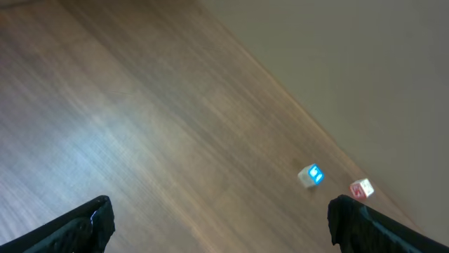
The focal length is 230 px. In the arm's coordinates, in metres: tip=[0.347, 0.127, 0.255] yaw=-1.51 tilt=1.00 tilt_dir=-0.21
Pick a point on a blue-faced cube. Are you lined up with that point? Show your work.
Blue-faced cube: pixel (311, 176)
Spot straight below the gripper: (150, 234)
Error right in the image ≈ 0.280 m
Error up in the image ≈ 0.107 m
Image right, in the arm's axes = (cos(yaw), sin(yaw)) = (cos(-1.51), sin(-1.51)) = (0.061, -0.998)
Image up, in the arm's axes = (-sin(yaw), cos(yaw)) = (0.998, 0.061)
Move = error right · image right + error up · image up = 0.280 · (0.061, -0.998) + 0.107 · (0.998, 0.061) = (0.124, -0.273) m
Target = tip + move = (0.347, 0.127) + (0.124, -0.273) = (0.471, -0.146) m
Distance to move = √(0.124² + (-0.273)²) = 0.300 m
Lined up (within 0.02 m)? 0.300 ≥ 0.02, so no
